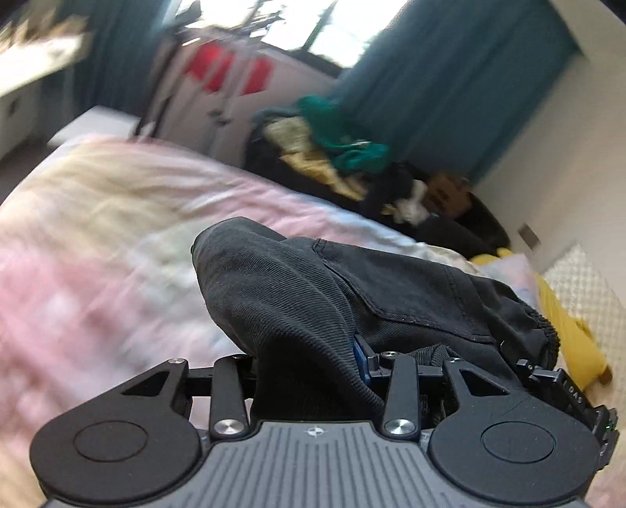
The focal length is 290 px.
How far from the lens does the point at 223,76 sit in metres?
1.142

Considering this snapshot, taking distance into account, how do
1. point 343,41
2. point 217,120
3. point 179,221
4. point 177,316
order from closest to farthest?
point 177,316 < point 179,221 < point 217,120 < point 343,41

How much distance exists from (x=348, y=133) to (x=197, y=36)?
3.520 ft

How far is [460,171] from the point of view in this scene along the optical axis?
2043 mm

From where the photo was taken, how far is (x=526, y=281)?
104.9 centimetres

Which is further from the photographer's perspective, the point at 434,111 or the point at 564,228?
the point at 434,111

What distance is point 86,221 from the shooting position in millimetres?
391

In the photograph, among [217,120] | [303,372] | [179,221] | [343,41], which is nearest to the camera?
[303,372]

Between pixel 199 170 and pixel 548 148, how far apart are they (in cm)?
235.4

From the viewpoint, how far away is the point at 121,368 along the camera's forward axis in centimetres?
29.9

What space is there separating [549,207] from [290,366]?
2212 millimetres

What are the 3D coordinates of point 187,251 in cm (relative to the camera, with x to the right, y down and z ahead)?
(-22.2, -4.0, 48.5)

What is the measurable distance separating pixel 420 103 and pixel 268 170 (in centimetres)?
116.4

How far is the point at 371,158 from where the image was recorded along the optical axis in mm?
1502

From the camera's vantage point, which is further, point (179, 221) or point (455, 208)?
point (455, 208)

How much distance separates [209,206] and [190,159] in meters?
0.166

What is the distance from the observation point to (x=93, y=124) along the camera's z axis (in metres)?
0.932

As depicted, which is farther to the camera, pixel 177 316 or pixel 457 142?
pixel 457 142

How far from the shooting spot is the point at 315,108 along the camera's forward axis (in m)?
1.536

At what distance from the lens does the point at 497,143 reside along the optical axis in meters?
1.870

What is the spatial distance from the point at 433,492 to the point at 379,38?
6.603 feet

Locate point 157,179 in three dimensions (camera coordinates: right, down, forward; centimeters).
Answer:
(-33.2, -20.1, 53.9)

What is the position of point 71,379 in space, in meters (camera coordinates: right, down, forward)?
(-0.288, 0.125, 0.243)
